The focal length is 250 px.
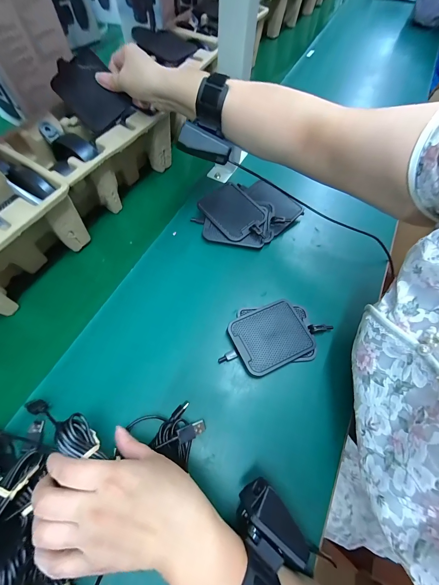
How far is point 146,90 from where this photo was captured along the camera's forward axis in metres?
0.331

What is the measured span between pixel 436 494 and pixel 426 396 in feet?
0.202

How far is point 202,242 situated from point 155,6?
641mm

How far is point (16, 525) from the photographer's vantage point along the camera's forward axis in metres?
0.228

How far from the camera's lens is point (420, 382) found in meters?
0.198

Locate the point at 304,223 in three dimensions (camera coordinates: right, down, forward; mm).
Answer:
(146, -119, 437)

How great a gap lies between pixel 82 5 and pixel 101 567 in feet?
3.481

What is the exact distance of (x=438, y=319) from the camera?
19.4 cm

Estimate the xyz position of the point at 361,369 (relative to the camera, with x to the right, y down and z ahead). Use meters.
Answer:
(0.139, 0.075, 0.248)

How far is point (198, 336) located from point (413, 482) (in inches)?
11.51

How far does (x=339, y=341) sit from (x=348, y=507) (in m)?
0.227

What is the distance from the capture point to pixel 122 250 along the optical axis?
45.5 centimetres

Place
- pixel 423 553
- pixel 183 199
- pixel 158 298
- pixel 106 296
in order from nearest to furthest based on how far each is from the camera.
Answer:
pixel 423 553
pixel 158 298
pixel 106 296
pixel 183 199

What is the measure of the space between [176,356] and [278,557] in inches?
9.68

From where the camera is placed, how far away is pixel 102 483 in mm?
197

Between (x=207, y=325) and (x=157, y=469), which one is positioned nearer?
(x=157, y=469)

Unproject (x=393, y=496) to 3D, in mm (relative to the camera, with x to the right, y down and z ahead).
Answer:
(134, 158, 196)

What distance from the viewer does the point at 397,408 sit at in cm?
21.1

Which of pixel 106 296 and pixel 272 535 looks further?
pixel 106 296

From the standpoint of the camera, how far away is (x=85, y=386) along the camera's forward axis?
32.6cm

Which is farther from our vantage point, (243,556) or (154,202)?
(154,202)

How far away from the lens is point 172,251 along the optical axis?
418 millimetres

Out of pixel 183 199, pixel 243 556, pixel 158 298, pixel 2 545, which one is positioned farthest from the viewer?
pixel 183 199
